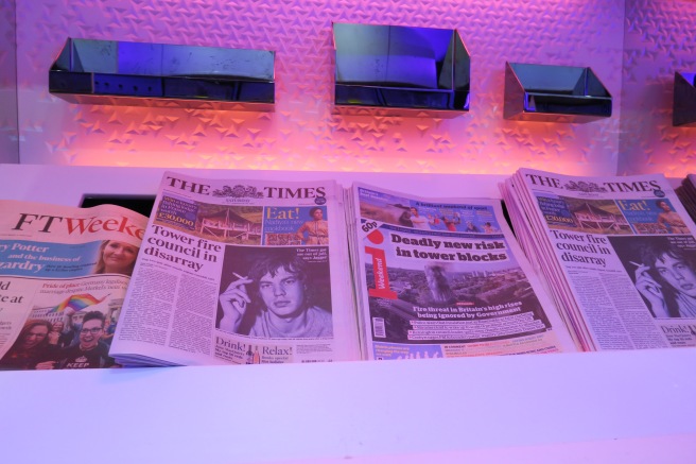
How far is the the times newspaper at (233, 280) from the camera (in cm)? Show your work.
Opposite edges: (113, 334), (357, 333)
True size ≈ 30.5 cm
Apparent size = √((357 − 113)² + (334 − 333)²) = 244 px
Focal length ≈ 500 px
Distance = focal length × true size ÷ apparent size = 500 × 30.5 ÷ 244 = 62.5 cm
